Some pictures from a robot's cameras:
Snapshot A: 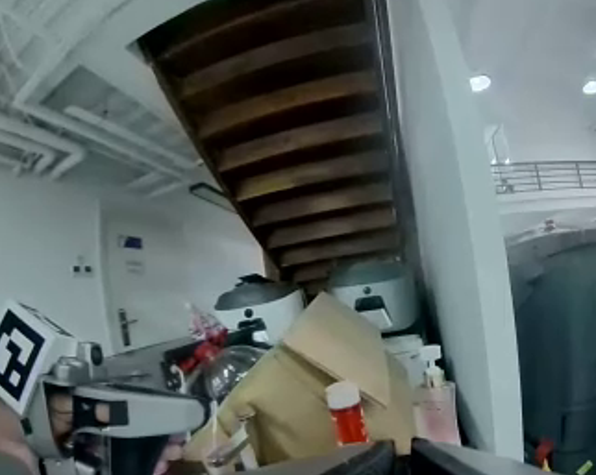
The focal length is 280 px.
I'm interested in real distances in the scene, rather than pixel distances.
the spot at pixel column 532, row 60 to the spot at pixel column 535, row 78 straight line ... 0.4 metres.
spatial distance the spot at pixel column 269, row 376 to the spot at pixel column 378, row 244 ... 2.0 metres.
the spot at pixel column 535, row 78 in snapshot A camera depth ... 3.9 metres.
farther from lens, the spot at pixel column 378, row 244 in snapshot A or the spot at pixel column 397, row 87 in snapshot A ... The spot at pixel column 378, row 244 in snapshot A.
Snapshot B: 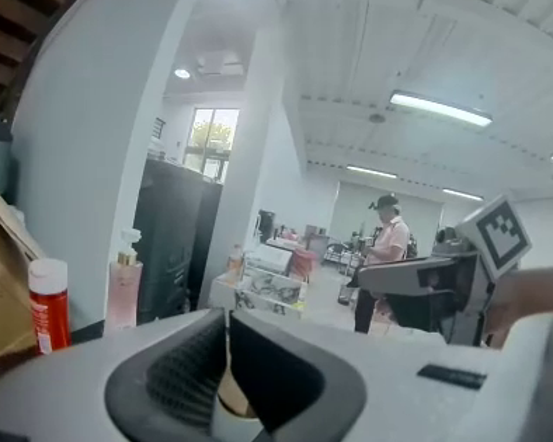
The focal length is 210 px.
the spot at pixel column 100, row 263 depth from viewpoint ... 0.6 metres.
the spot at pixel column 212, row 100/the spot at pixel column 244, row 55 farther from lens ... The spot at pixel column 212, row 100.
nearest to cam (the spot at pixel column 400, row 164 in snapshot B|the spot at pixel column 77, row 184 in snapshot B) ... The spot at pixel column 77, row 184 in snapshot B.
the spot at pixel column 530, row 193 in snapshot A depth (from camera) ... 4.2 metres.
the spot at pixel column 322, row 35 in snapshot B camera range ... 1.7 metres.
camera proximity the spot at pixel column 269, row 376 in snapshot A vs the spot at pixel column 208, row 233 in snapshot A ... The spot at pixel column 269, row 376 in snapshot A.
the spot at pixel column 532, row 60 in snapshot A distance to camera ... 3.7 metres.
